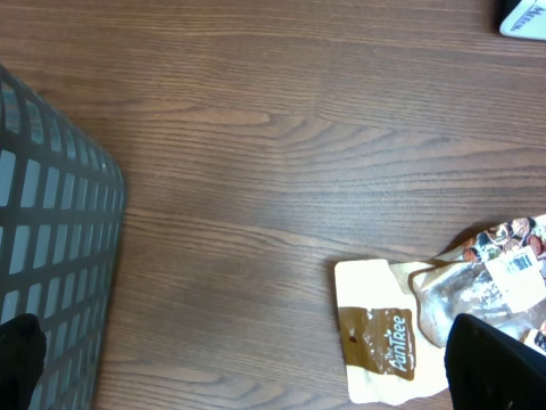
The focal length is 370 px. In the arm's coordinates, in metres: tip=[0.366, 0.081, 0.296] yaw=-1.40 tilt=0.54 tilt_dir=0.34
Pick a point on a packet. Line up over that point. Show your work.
Packet: at (494, 279)
Spot straight below the gripper: (252, 259)
Error right in the image ≈ 0.221 m
Error up in the image ≈ -0.013 m
Image right, in the arm's axes = (cos(yaw), sin(yaw)) = (cos(-1.40), sin(-1.40)) = (0.170, -0.985)
Image up, in the arm's axes = (-sin(yaw), cos(yaw)) = (0.985, 0.170)
Move = error right × image right + error up × image up = 0.221 × (0.170, -0.985) + (-0.013) × (0.985, 0.170) = (0.025, -0.220) m
Goal = tip + move = (0.366, 0.081) + (0.025, -0.220) = (0.391, -0.139) m
Distance to move = √(0.025² + (-0.220)²) = 0.221 m
Already lined up (within 0.02 m)? 0.221 ≥ 0.02, so no
